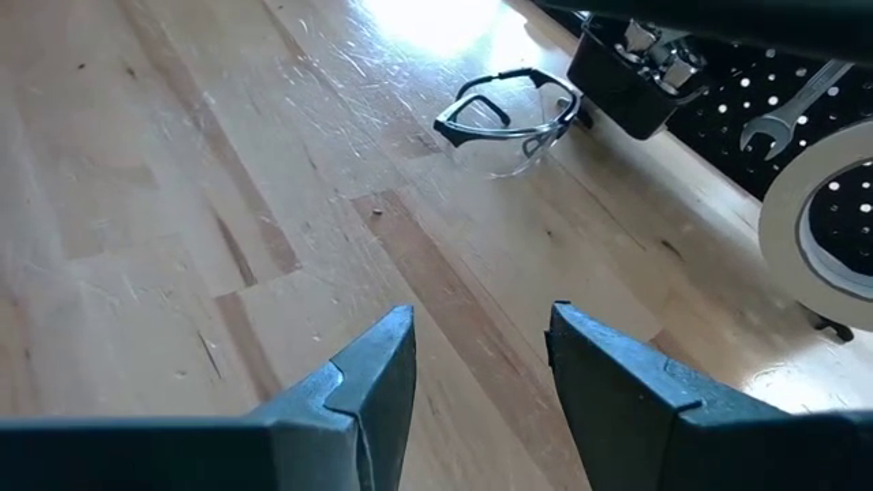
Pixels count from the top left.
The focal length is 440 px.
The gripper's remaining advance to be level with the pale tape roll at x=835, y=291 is 12.8cm.
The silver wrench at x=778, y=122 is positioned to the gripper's right.
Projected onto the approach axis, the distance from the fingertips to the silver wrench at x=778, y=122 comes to 20.6cm.
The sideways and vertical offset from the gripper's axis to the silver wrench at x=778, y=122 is 21.0cm right and 3.1cm up.
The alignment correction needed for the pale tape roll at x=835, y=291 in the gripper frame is 21.0cm right and 5.5cm down.
